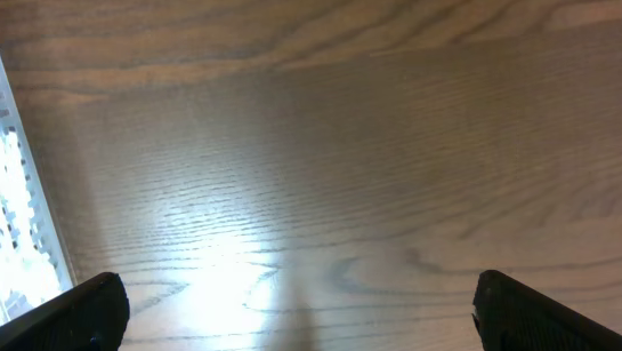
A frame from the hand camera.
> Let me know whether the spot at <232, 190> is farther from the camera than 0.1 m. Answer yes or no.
Yes
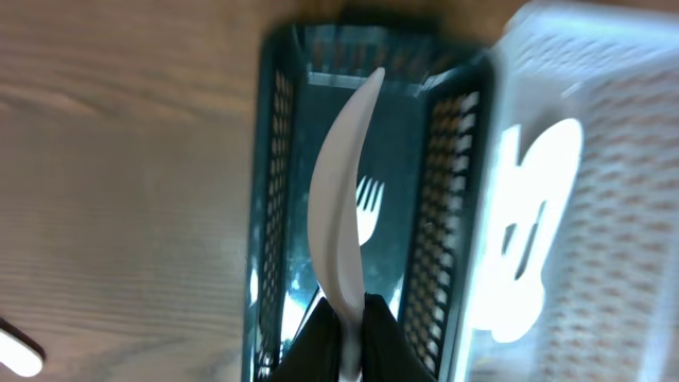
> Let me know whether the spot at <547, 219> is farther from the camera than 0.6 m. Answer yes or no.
No
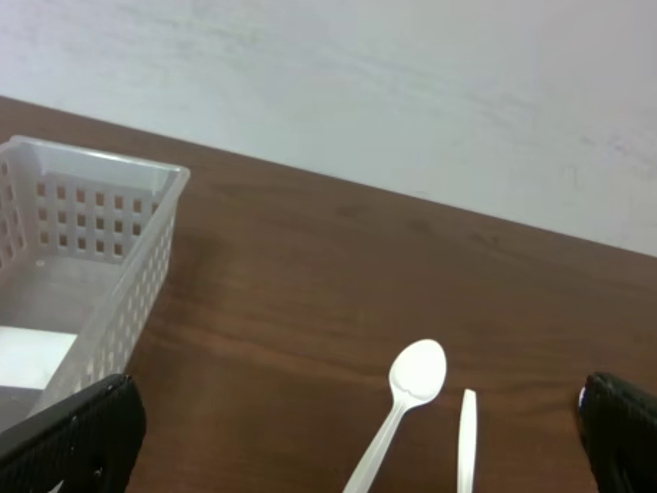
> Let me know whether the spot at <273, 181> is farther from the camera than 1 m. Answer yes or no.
No
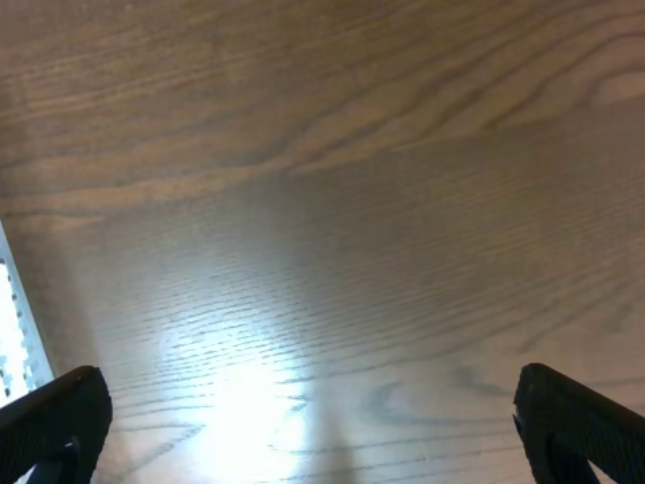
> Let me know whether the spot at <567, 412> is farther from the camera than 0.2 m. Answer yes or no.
No
